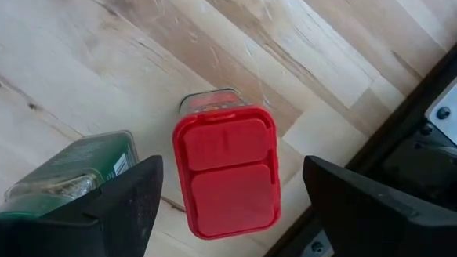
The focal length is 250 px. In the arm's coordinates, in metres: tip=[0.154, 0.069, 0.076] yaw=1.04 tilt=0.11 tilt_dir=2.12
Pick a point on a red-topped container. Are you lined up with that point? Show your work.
Red-topped container: at (226, 168)
Going straight down, the gripper lands at: (233, 159)
Error right in the picture ≈ -0.003 m
Error up in the picture ≈ -0.005 m
Picture right, in the arm's axes = (cos(yaw), sin(yaw)) = (cos(1.04), sin(1.04)) = (0.506, 0.862)
Picture up, in the arm's axes = (-sin(yaw), cos(yaw)) = (-0.862, 0.506)
Move = error right × picture right + error up × picture up = -0.003 × (0.506, 0.862) + (-0.005) × (-0.862, 0.506) = (0.003, -0.005) m
New position = tip + move = (0.154, 0.069) + (0.003, -0.005) = (0.157, 0.064) m
Length of the move = √(0.003² + (-0.005)²) = 0.006 m
Lined up (within 0.02 m)? 0.006 < 0.02, so yes
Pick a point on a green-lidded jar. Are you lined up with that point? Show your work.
Green-lidded jar: at (74, 172)
Going straight down, the gripper lands at: (233, 159)
Error right in the picture ≈ -0.075 m
Error up in the picture ≈ -0.008 m
Picture right, in the arm's axes = (cos(yaw), sin(yaw)) = (cos(1.04), sin(1.04)) = (0.506, 0.862)
Picture up, in the arm's axes = (-sin(yaw), cos(yaw)) = (-0.862, 0.506)
Move = error right × picture right + error up × picture up = -0.075 × (0.506, 0.862) + (-0.008) × (-0.862, 0.506) = (-0.031, -0.069) m
New position = tip + move = (0.154, 0.069) + (-0.031, -0.069) = (0.123, 0.000) m
Length of the move = √((-0.031)² + (-0.069)²) = 0.076 m
Lined up (within 0.02 m)? 0.076 ≥ 0.02, so no
